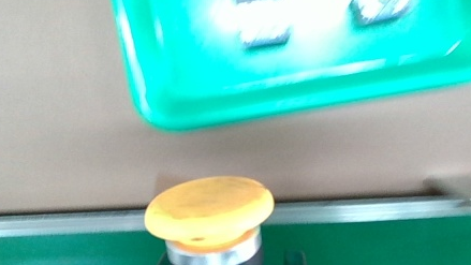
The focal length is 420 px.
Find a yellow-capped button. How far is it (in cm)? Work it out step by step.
Position in the image: (208, 214)
Opposite edges: (146, 226), (273, 201)
Apparent span = √((273 - 146)² + (226 - 201)²) = 129 px
Real span ≈ 4.0 cm
Distance = focal length × real span / apparent span = 420 × 4.0 / 129 = 13.0 cm
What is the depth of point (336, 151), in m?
0.31
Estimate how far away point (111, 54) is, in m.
0.30
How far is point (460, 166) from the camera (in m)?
0.30
